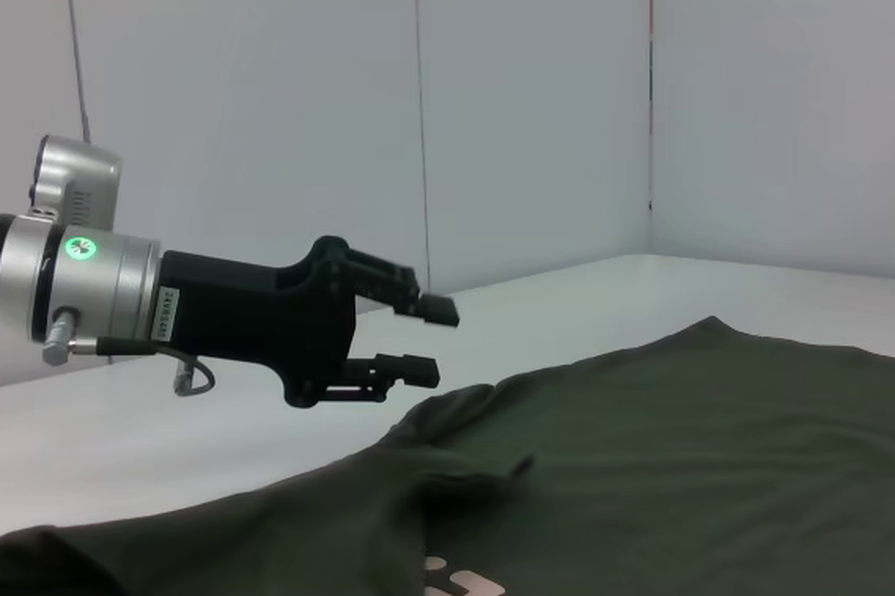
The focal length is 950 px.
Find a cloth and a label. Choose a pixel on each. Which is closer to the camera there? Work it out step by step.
Cloth: at (714, 488), depth ≈ 52.6 cm
Label: at (165, 309), depth ≈ 45.9 cm
Compare the depths: 45.9 < 52.6
Closer: label
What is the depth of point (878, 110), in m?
1.078
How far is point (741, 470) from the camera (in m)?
0.550
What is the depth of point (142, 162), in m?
0.912
